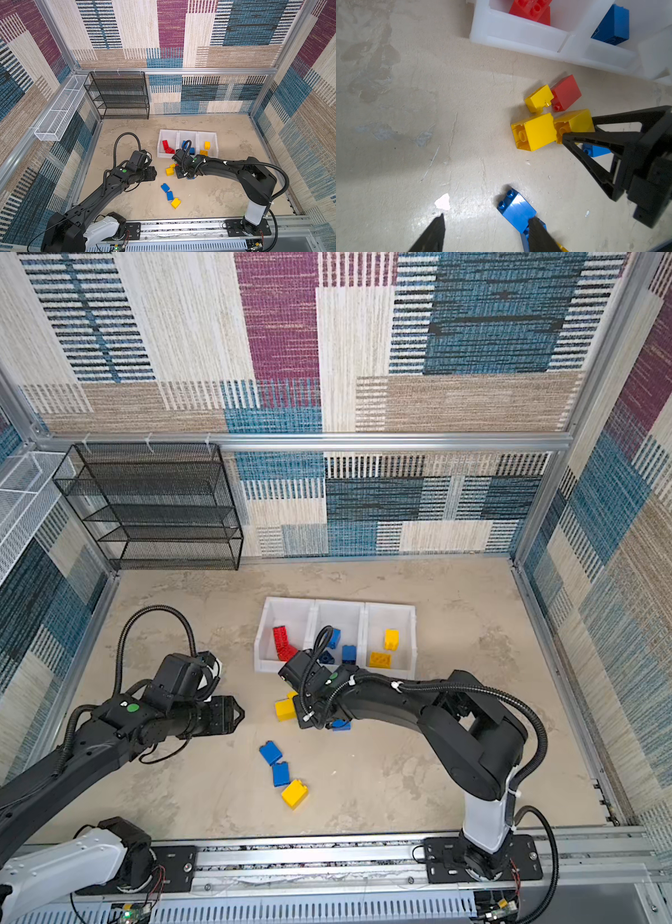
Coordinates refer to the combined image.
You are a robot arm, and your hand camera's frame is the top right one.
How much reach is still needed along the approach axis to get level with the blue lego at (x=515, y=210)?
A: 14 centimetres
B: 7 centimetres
B
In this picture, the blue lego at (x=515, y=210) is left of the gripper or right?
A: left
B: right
B
